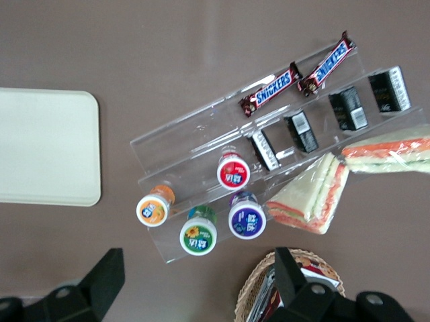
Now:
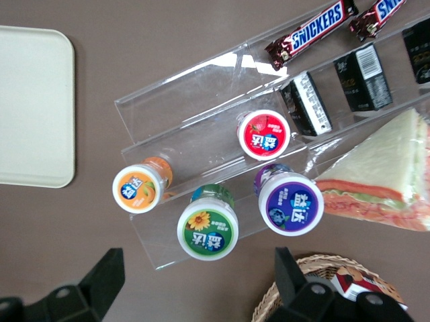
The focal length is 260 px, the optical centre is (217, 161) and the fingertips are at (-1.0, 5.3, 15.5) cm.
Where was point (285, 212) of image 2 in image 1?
[243, 225]
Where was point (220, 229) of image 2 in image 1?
[205, 236]
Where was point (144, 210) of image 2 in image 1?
[157, 224]
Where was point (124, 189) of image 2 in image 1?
[144, 211]
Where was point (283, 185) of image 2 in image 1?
[241, 209]
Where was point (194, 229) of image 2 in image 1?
[190, 236]
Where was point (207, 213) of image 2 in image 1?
[197, 227]
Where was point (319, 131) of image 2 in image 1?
[271, 168]
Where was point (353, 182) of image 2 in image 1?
[285, 205]
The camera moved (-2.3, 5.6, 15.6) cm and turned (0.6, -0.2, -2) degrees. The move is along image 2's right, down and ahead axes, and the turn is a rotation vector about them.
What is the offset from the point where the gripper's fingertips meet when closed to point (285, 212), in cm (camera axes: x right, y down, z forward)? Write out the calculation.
Match in image 1: (243, 225)
Lens distortion: small
Corrected for the turn = (243, 225) rotated by (-0.6, 0.2, 2) degrees = (242, 229)
Shift in x = 242 - 285 = -43 px
Pixels from centre = 242 - 217 = 25 px
Depth = (focal length · move right - pixels from centre · move ahead) / shift = (260 · (-2.3) - 25 · 15.6) / (-43) = (-598 - 390) / (-43) = -988 / (-43) = 23.0 cm
Right of the camera = (x - centre x) · depth / focal length = (285 - 217) · 23.0 / 260 = 6.0 cm
Down from the camera = (y - centre y) · depth / focal length = (212 - 161) · 23.0 / 260 = 4.5 cm
Offset = (right, down, depth) - fingertips = (6.0, 4.5, 23.0) - (-1.0, 5.3, 15.5) = (7.0, -0.8, 7.5) cm
Between the fingers? no
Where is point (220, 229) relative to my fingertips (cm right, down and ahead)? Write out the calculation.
Match in image 1: (205, 236)
Lens distortion: small
Corrected for the turn = (205, 236) rotated by (-0.6, 0.2, 2) degrees = (203, 238)
Shift in x = 203 - 220 = -17 px
Pixels from centre = 203 - 217 = -14 px
Depth = (focal length · move right - pixels from centre · move ahead) / shift = (260 · (-2.3) - (-14) · 15.6) / (-17) = (-598 - (-218.4)) / (-17) = -379.6 / (-17) = 22.3 cm
Right of the camera = (x - centre x) · depth / focal length = (220 - 217) · 22.3 / 260 = 0.3 cm
Down from the camera = (y - centre y) · depth / focal length = (229 - 161) · 22.3 / 260 = 5.8 cm
Offset = (right, down, depth) - fingertips = (0.3, 5.8, 22.3) - (-1.0, 5.3, 15.5) = (1.3, 0.5, 6.8) cm
Between the fingers? no
